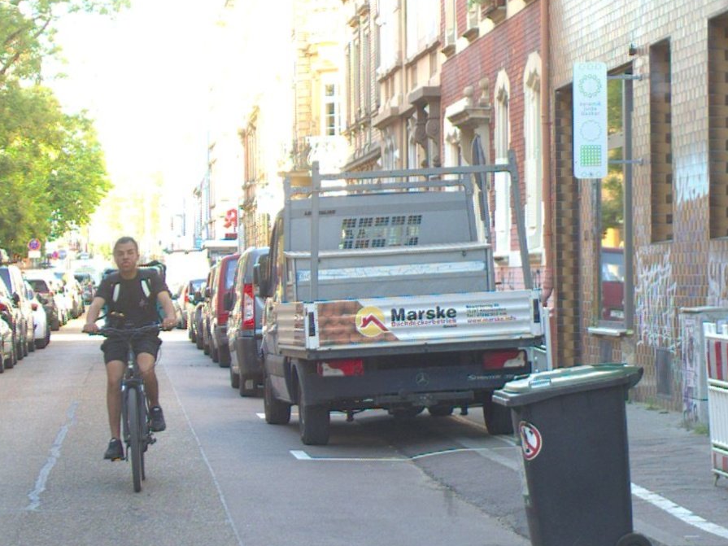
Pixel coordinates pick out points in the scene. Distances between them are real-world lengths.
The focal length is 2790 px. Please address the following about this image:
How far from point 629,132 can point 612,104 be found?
0.33 m

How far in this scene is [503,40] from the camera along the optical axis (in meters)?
43.2

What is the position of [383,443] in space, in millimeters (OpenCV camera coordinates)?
(179, 1555, 25587)

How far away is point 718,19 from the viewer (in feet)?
86.4

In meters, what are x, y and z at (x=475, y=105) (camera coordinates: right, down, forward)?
(1.87, -2.79, 46.92)

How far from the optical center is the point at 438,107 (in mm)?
52075

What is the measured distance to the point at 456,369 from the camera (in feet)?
80.6

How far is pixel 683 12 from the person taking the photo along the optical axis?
28.2m

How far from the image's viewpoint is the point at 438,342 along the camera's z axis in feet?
79.2

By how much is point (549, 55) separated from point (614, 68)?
8973 millimetres

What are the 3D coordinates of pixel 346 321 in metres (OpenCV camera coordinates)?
(-0.15, 0.42, 24.06)

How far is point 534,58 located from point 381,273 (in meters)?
14.1

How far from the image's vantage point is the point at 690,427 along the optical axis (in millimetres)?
25141

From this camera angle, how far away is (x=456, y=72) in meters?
50.2

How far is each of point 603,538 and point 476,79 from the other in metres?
32.9

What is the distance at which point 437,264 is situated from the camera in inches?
1028

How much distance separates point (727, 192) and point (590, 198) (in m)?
9.11

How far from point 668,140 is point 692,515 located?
12.4 meters
